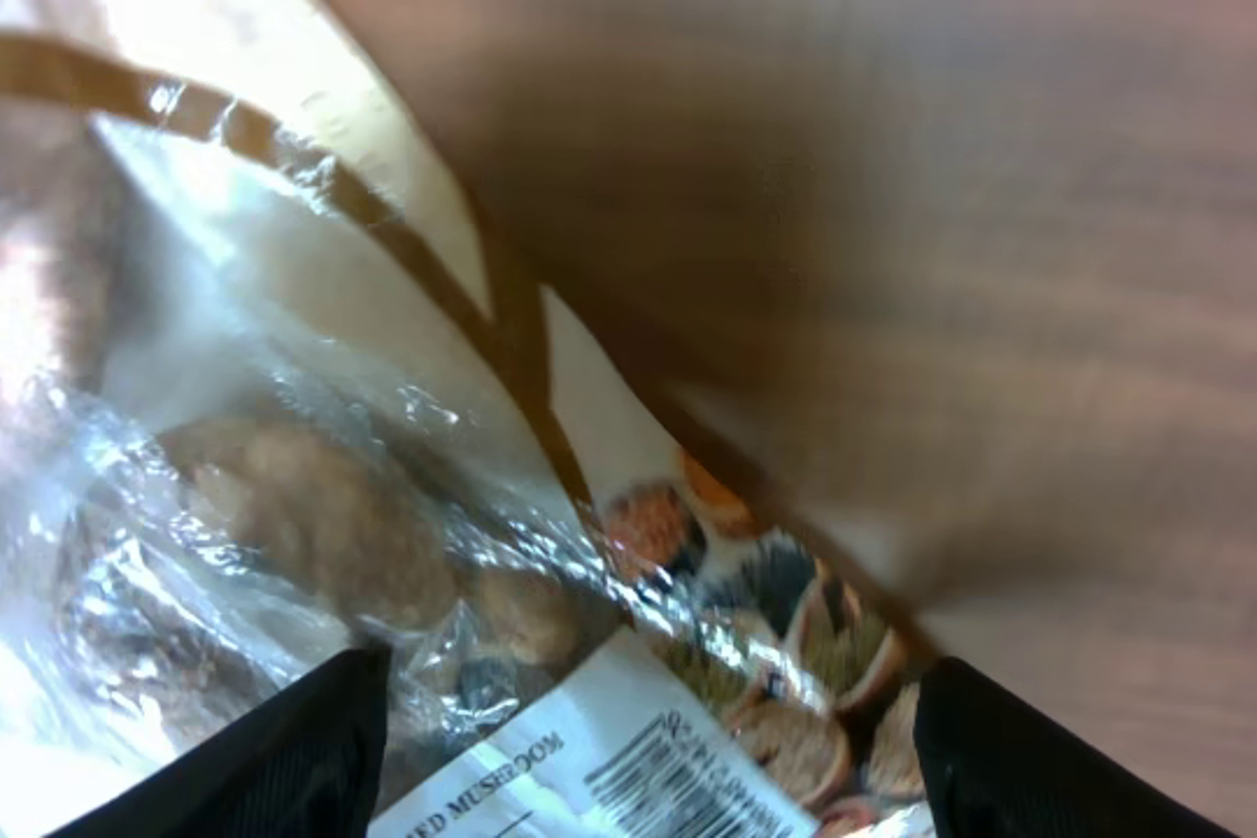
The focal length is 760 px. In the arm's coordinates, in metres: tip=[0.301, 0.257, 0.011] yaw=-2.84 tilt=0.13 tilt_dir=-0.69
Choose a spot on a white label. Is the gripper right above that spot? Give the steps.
White label: at (627, 734)
Going straight down, the gripper lands at: (660, 671)
Gap right in the picture ≈ -0.005 m
Gap up in the picture ≈ -0.009 m
Picture right, in the arm's axes = (cos(yaw), sin(yaw)) = (cos(-2.84), sin(-2.84)) = (-0.955, -0.297)
Picture up, in the arm's axes = (-sin(yaw), cos(yaw)) = (0.297, -0.955)
Move = gap right * picture right + gap up * picture up = -0.005 * (-0.955, -0.297) + (-0.009) * (0.297, -0.955) = (0.002, 0.010) m
New position = tip + move = (0.301, 0.257) + (0.002, 0.010) = (0.303, 0.267) m
Distance to move = sqrt(0.002^2 + 0.010^2) = 0.010 m
Lined up (within 0.02 m)? 0.010 < 0.02, so yes
